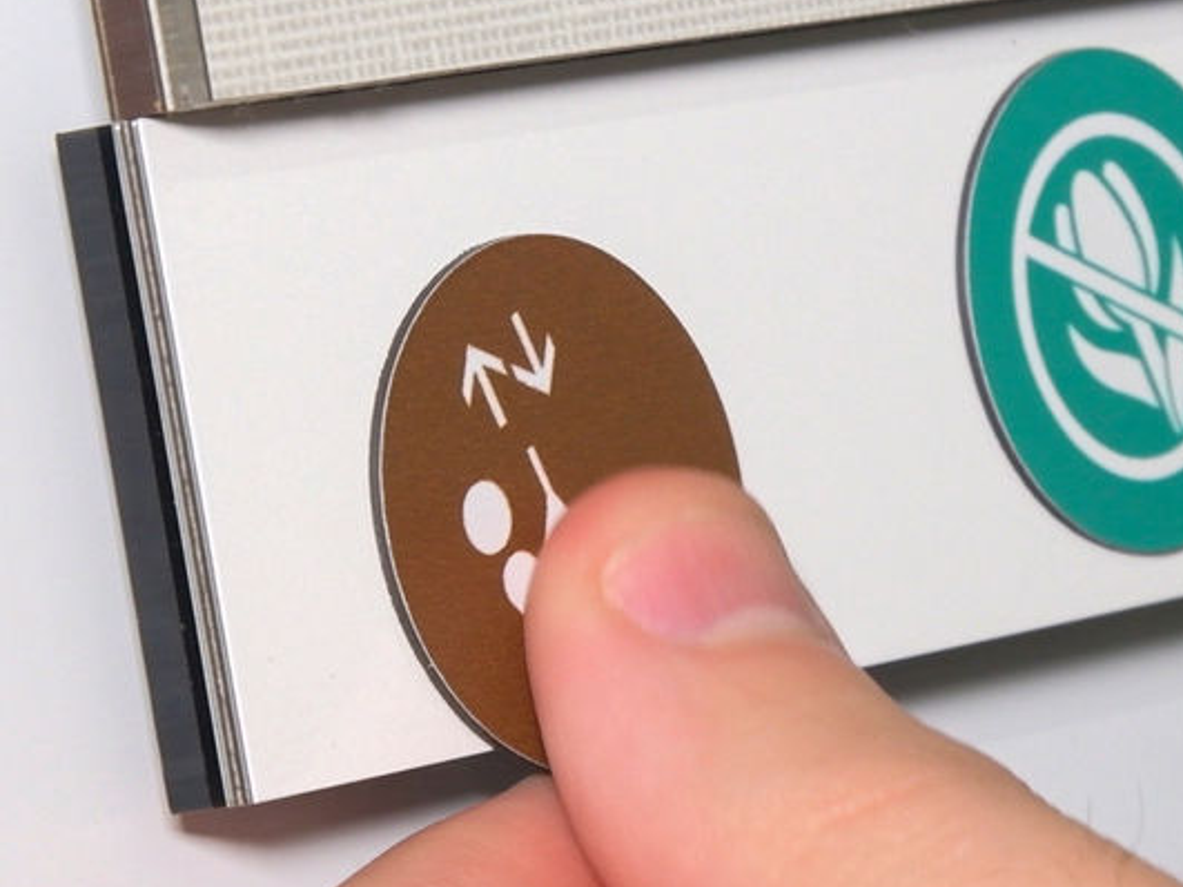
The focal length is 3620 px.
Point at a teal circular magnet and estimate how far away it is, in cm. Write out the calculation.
Position in the image: (1117, 299)
Endpoints: (1077, 54), (1161, 549)
Span in the image = sqrt((1161 - 1077)^2 + (549 - 54)^2) = 502 px
True span: about 3.8 cm
Distance = focal length * true span / span in the image = 3620 * 3.8 / 502 = 27.4 cm
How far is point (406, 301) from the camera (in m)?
0.252
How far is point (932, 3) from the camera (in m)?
0.270
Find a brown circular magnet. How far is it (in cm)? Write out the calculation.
Position in the image: (520, 446)
Endpoints: (435, 678), (591, 250)
Span in the image = sqrt((591 - 435)^2 + (678 - 250)^2) = 456 px
True span: about 3.2 cm
Distance = focal length * true span / span in the image = 3620 * 3.2 / 456 = 25.4 cm
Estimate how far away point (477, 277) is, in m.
0.253
